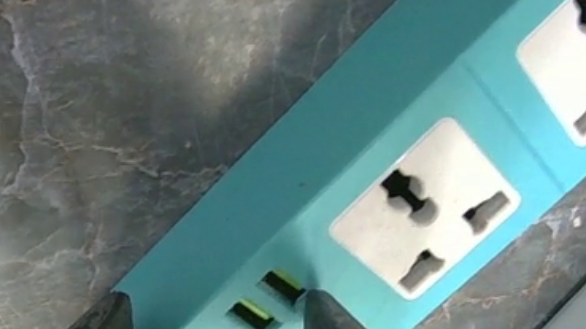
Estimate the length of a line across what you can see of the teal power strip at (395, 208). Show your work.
True size ≈ 5.6 cm
Endpoints: (294, 107), (465, 279)
Apparent size = sqrt((465 - 294)^2 + (279 - 107)^2) = 243 px
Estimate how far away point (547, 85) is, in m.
0.135
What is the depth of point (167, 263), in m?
0.161
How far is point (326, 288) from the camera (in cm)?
15.0
